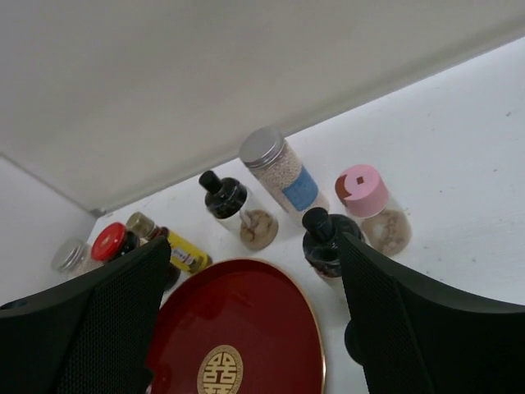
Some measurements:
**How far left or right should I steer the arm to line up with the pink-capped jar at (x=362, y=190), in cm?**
Close to 10 cm to the right.

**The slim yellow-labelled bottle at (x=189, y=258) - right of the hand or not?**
nope

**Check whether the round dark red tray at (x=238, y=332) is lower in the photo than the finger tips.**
Yep.

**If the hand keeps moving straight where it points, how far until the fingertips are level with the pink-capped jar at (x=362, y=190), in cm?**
The pink-capped jar at (x=362, y=190): 13 cm.

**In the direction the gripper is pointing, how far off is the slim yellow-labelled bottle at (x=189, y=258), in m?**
0.17 m more.

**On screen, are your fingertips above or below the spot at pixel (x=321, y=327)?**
The fingertips appear above the spot at pixel (x=321, y=327) in the picture.

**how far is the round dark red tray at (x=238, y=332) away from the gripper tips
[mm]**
Roughly 315 mm.

